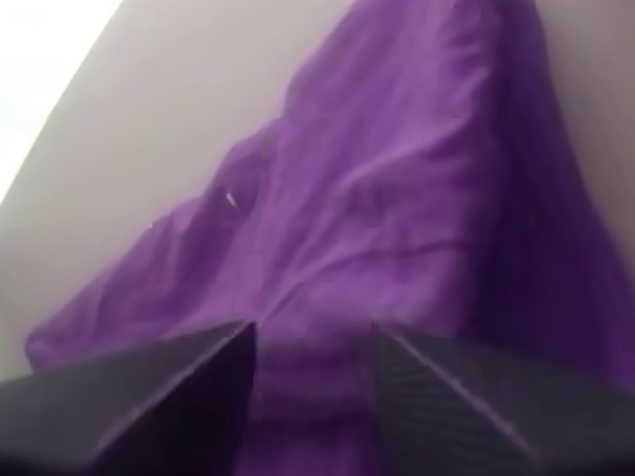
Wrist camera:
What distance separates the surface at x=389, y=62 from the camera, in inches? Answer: Approximately 7.4 in.
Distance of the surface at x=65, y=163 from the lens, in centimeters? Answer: Approximately 52.0 cm.
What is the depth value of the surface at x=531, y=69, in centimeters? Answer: Approximately 17.5 cm.
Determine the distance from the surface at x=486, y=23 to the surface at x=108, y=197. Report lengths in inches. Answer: Approximately 13.9 in.
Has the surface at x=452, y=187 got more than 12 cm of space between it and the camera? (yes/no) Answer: Yes.
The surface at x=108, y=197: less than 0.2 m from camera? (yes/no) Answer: No.
